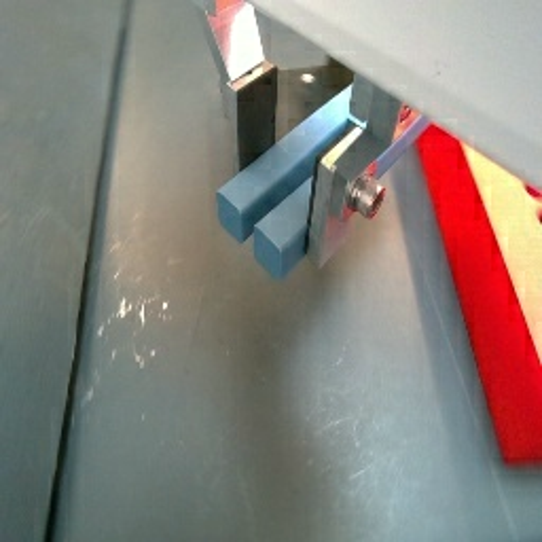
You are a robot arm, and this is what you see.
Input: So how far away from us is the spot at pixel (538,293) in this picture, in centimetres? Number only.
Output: 18.3
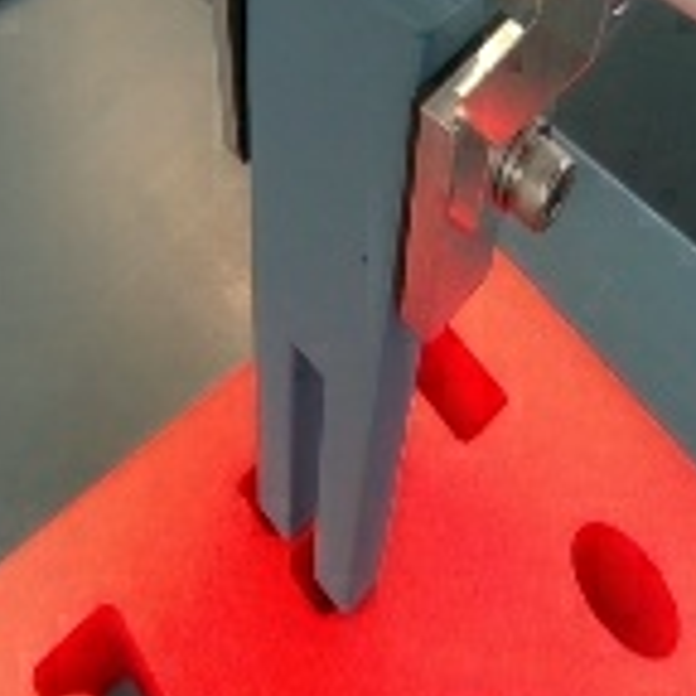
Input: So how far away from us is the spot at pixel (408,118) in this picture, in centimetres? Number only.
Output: 11.1
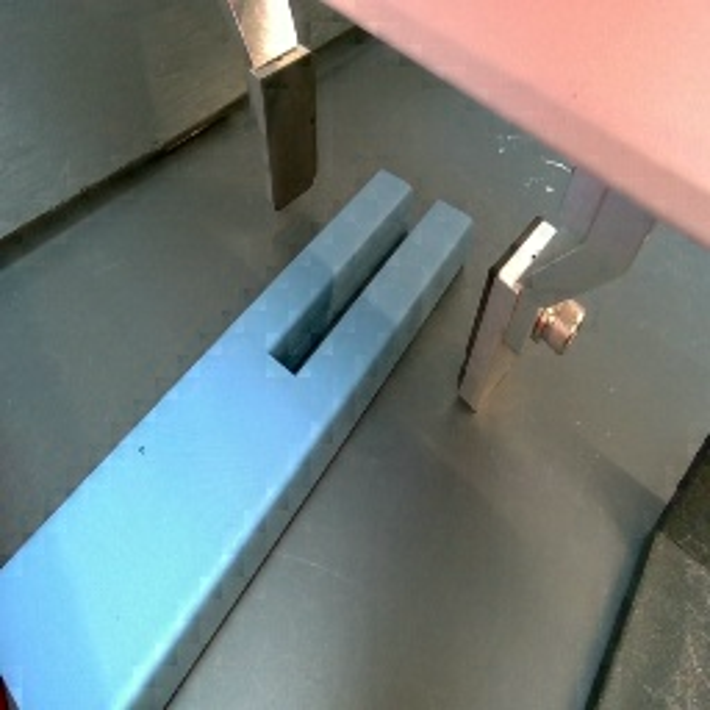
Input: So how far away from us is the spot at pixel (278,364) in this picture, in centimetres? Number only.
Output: 11.9
